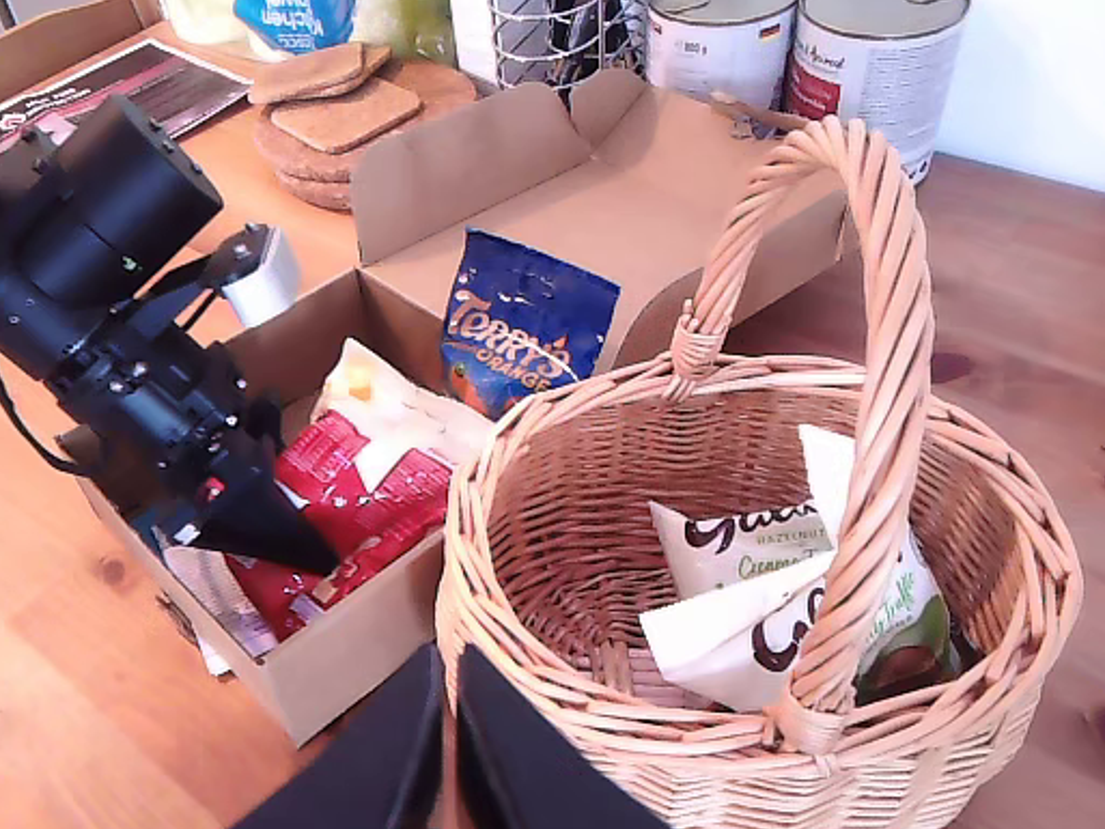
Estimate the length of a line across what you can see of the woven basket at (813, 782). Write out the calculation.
Actual span ≈ 19.5 cm
Edges: (620, 370), (1008, 758)
Span in pixels = √((1008 − 620)² + (758 − 370)²) = 549 px
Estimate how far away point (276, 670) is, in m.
0.386
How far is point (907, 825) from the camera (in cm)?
34.1
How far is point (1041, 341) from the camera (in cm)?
56.2
